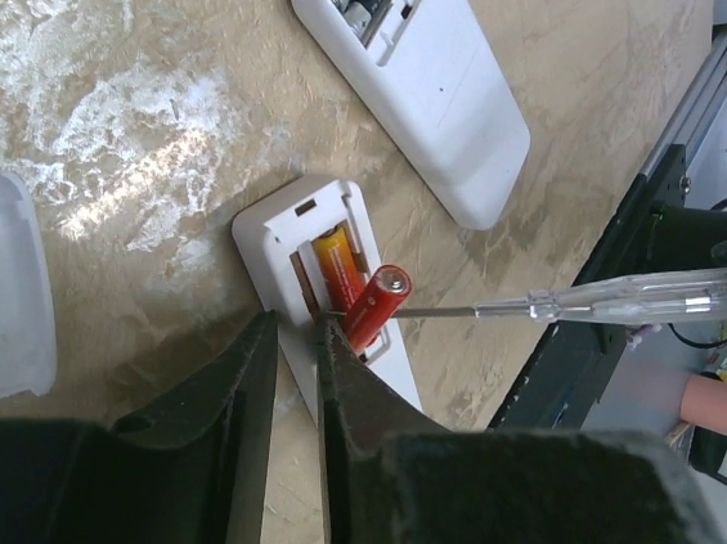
Which way, and how far, should the hand shift sideways to be centered on the screwdriver in m?

0.105 m to the right

